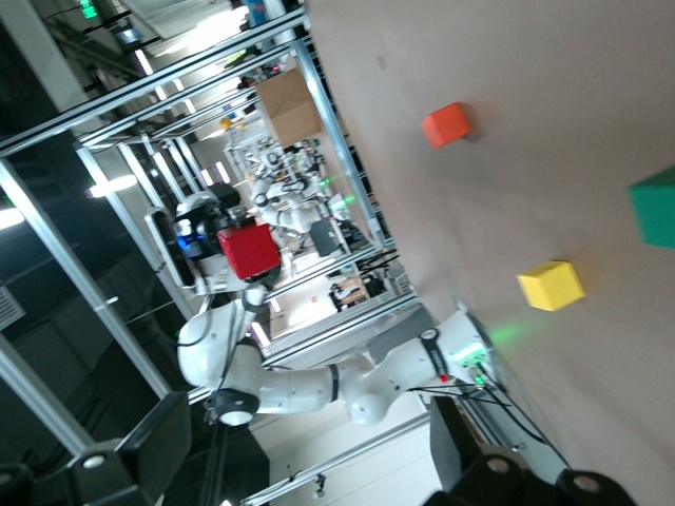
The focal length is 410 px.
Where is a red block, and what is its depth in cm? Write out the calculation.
Position in the image: (446, 125)
Edge pixels: (425, 135), (464, 116)
Span in the image = √((464 − 425)² + (135 − 116)²) = 43 px
Actual span ≈ 6.4 cm
Depth = focal length × actual span / span in the image = 410 × 6.4 / 43 = 61.0 cm
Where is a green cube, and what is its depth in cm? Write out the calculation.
Position in the image: (652, 195)
Edge pixels: (651, 176), (651, 245)
Span in the image = 245 − 176 = 69 px
Actual span ≈ 5.1 cm
Depth = focal length × actual span / span in the image = 410 × 5.1 / 69 = 30.3 cm
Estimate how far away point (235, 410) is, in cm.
102.7
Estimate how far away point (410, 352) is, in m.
1.052
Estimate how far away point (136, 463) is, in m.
0.113
